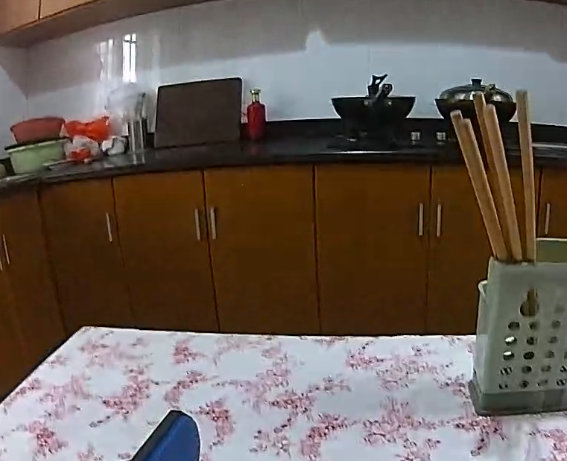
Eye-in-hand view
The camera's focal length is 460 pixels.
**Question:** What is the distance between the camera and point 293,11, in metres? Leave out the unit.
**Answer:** 1.929

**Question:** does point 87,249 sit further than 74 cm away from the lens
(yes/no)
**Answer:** yes

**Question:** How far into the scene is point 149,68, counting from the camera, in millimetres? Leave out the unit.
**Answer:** 2112

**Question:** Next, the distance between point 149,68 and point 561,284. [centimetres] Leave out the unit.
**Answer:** 218.5

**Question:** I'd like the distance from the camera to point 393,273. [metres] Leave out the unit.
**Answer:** 1.529

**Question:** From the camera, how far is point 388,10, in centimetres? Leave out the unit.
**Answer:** 184.5

